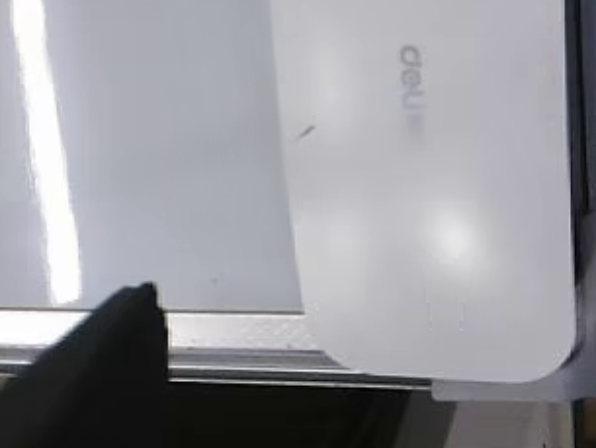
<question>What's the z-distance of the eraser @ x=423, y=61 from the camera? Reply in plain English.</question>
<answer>Roughly 7.9 inches.</answer>
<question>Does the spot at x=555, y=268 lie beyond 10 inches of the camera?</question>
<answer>No</answer>
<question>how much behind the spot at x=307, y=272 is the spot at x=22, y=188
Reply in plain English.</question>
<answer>Close to 2.3 inches.</answer>
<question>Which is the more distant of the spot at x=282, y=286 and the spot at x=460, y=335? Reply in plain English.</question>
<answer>The spot at x=282, y=286 sits farther back.</answer>
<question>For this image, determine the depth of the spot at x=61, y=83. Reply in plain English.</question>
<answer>The depth is 10.6 inches.</answer>
